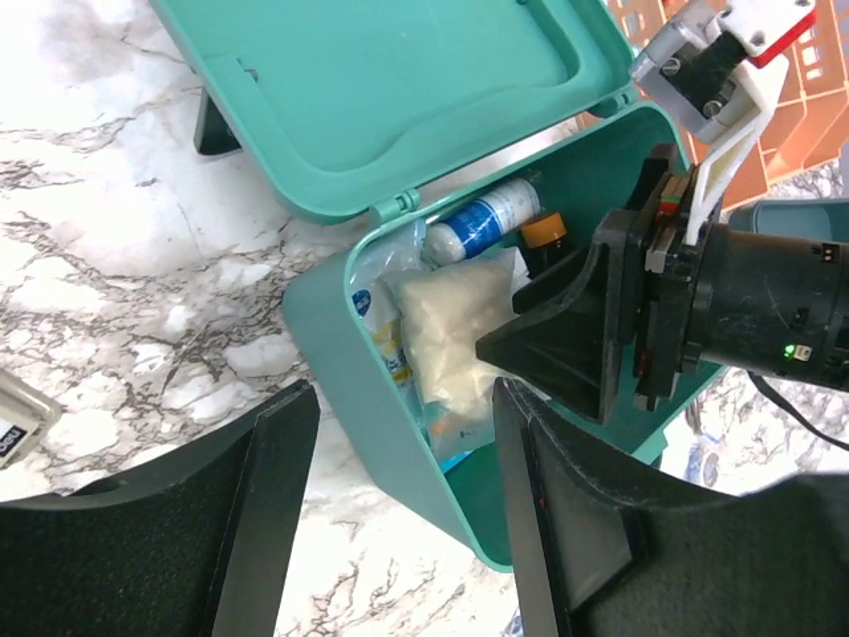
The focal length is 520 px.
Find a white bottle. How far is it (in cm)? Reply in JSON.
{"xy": [455, 239], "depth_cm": 31.9}
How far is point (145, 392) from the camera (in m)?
0.264
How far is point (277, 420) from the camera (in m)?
0.110
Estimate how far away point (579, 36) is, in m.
0.286
